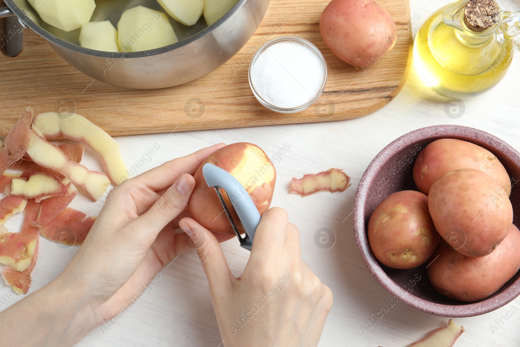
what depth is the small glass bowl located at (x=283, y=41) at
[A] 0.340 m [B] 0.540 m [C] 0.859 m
B
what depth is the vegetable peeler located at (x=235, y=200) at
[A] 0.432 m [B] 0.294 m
A
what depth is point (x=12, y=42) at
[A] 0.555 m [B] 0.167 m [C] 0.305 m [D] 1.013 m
A
